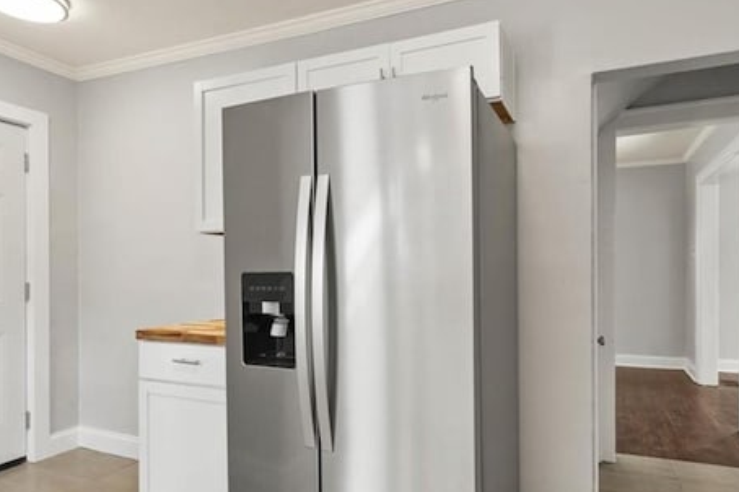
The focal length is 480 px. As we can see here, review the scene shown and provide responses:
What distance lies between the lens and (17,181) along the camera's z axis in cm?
329

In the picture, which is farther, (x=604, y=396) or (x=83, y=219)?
(x=83, y=219)

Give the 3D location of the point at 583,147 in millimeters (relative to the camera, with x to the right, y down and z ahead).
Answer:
(952, -432, 2096)

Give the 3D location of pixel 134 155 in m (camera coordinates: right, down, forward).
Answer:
(-1.54, -0.59, 3.39)

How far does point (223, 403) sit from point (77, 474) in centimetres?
167

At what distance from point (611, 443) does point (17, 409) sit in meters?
3.81

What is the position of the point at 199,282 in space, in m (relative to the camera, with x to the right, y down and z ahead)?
(-1.05, 0.24, 3.10)

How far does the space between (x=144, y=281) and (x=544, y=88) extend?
270 centimetres

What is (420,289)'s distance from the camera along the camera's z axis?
4.85ft

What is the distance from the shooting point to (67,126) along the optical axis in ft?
11.7

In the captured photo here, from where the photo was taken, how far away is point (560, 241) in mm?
2114

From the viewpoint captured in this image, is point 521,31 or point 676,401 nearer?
point 521,31

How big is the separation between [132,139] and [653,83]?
10.8ft

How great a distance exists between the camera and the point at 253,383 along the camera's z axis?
5.74 ft

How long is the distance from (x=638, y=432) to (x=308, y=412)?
121 inches

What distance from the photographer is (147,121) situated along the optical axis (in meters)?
3.35

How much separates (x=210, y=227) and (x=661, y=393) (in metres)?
4.57

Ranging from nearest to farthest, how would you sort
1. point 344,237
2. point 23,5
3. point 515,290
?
point 344,237, point 515,290, point 23,5

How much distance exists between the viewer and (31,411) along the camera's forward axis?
3.26 meters

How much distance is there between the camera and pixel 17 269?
3248mm

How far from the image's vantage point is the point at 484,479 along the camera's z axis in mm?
1468

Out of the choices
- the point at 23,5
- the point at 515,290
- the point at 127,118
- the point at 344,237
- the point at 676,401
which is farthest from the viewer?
the point at 676,401

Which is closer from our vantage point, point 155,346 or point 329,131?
point 329,131
